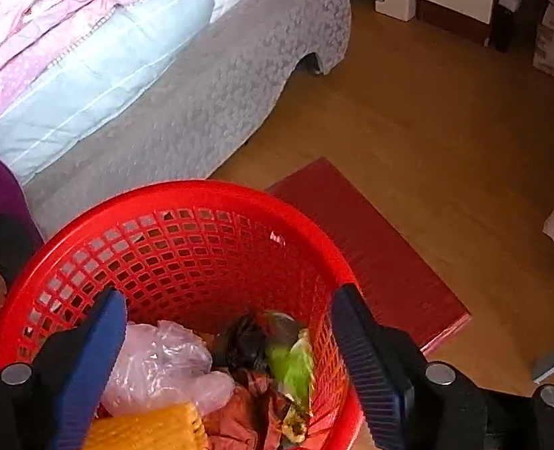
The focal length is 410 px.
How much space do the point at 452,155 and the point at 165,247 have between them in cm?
83.4

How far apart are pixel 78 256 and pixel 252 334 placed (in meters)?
0.13

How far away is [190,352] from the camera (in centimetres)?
24.0

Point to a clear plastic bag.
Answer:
[159, 359]

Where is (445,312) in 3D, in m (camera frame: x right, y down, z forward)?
(0.157, 0.082, 0.355)

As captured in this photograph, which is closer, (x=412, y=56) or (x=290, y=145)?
(x=290, y=145)

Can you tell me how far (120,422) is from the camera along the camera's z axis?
195 millimetres

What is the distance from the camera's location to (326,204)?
1.443 ft

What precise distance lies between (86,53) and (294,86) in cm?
60.3

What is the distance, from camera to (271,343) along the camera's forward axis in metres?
0.27

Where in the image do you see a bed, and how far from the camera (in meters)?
[72, 21], 0.614 meters

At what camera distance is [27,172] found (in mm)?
673

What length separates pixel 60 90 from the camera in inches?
25.44

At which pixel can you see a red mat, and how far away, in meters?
(374,249), 0.401 meters

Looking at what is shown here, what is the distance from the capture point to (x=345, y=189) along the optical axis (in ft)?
1.47

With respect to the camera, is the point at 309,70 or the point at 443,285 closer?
the point at 443,285

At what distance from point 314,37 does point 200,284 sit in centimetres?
85.5

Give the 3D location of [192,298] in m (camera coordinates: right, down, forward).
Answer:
(-0.061, 0.054, 0.296)

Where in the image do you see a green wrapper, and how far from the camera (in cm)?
(290, 366), 25.0 cm

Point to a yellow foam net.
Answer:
[143, 446]

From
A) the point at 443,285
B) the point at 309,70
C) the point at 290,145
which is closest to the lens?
the point at 443,285

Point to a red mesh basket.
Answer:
[166,215]

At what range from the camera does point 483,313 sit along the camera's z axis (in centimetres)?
70.1
